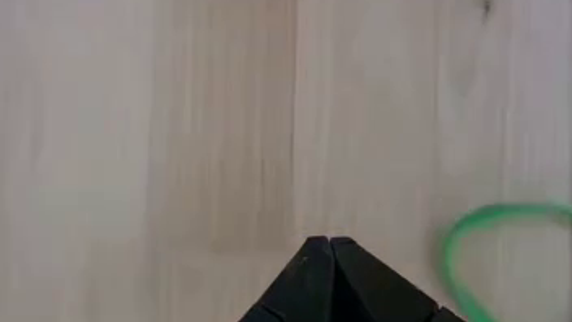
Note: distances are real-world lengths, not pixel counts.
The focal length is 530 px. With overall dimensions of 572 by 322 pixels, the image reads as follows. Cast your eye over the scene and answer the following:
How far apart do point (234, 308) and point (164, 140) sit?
5.8 centimetres

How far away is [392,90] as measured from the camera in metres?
0.175

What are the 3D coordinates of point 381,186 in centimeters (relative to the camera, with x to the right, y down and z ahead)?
(3.1, 0.8, 17.2)

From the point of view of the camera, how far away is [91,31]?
0.551ft

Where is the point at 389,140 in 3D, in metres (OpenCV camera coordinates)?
(0.033, -0.007, 0.173)

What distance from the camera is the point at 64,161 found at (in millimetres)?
164

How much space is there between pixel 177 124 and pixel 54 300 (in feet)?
0.221

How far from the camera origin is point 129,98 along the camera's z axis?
167 mm

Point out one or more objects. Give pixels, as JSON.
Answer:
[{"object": "green band", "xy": [533, 285]}]

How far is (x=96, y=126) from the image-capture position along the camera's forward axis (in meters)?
0.166

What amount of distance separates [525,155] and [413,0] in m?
0.063

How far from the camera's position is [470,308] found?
0.171m

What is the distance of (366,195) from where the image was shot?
0.562ft

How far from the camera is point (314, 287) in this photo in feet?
0.267

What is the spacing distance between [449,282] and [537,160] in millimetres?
50
